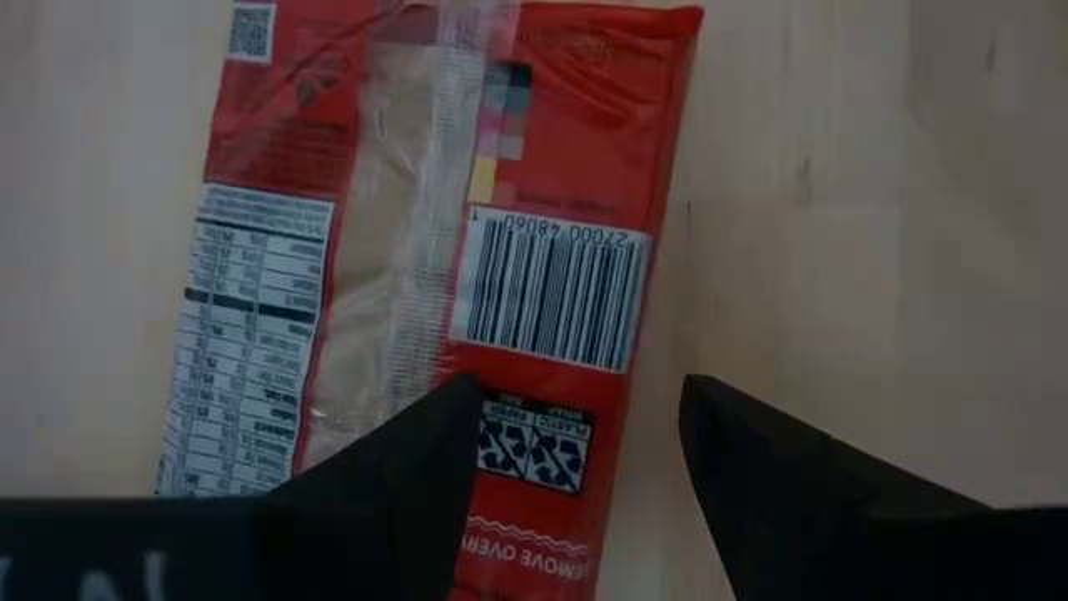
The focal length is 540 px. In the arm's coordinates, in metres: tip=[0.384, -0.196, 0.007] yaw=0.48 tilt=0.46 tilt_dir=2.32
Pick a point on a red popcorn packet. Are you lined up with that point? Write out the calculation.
Red popcorn packet: at (551, 301)
Spot straight below the gripper: (587, 400)
Gap right in the picture ~ -0.008 m
Gap up in the picture ~ 0.020 m
Picture right, in the arm's axes = (cos(yaw), sin(yaw)) = (cos(0.48), sin(0.48)) = (0.887, 0.462)
Picture up, in the arm's axes = (-sin(yaw), cos(yaw)) = (-0.462, 0.887)
Move = gap right * picture right + gap up * picture up = -0.008 * (0.887, 0.462) + 0.020 * (-0.462, 0.887) = (-0.016, 0.014) m
Goal = tip + move = (0.384, -0.196) + (-0.016, 0.014) = (0.368, -0.182) m
Distance to move = sqrt((-0.016)**2 + 0.014**2) = 0.021 m
Lined up (within 0.02 m)? 0.021 >= 0.02, so no
